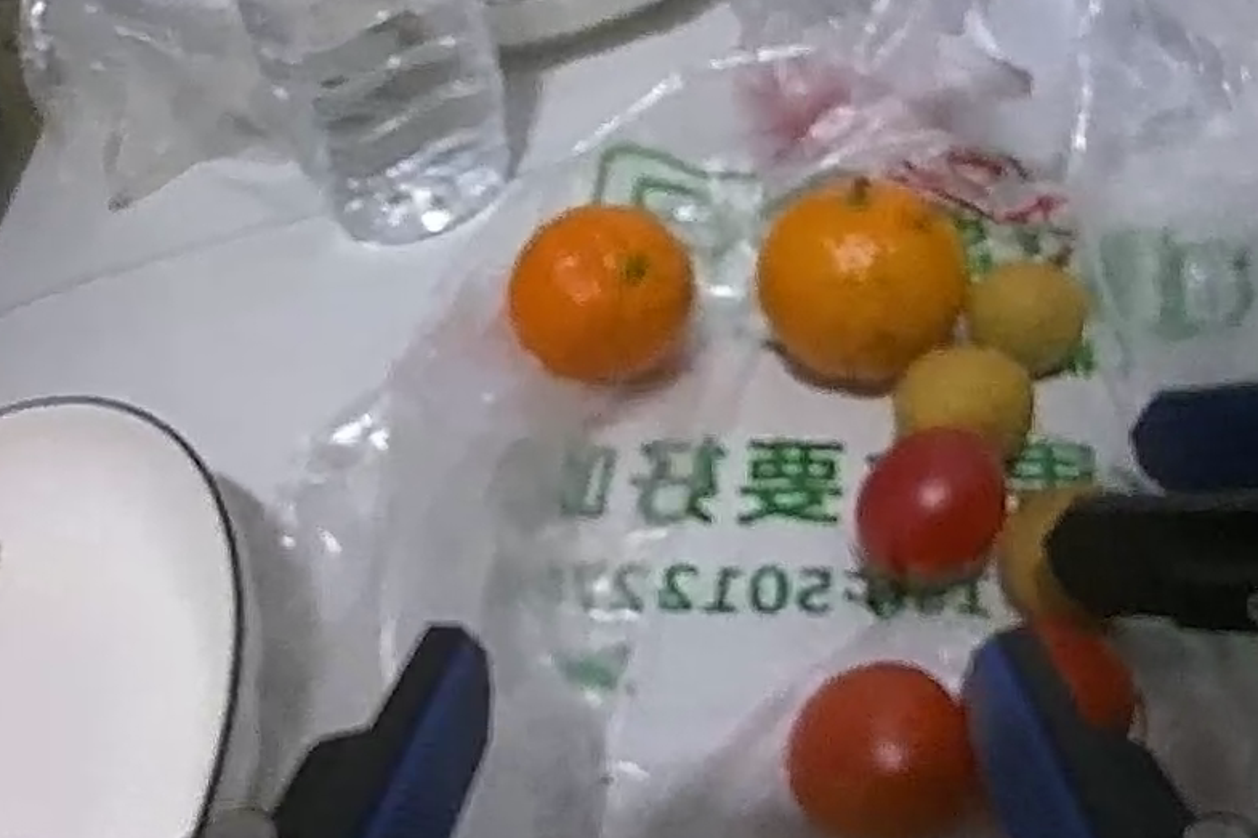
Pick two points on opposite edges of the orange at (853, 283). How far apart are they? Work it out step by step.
Actual size ≈ 4.3 cm
Edges: (779, 342), (943, 214)
Apparent size = sqrt((943 - 779)^2 + (342 - 214)^2) = 208 px
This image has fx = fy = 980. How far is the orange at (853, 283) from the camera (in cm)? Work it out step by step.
Depth = focal length * actual size / apparent size = 980 * 4.3 / 208 = 20.3 cm
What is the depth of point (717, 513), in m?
0.194
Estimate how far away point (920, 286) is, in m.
0.191
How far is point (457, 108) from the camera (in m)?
0.267
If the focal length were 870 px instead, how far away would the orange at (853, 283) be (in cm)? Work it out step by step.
Depth = focal length * actual size / apparent size = 870 * 4.3 / 208 = 18.0 cm
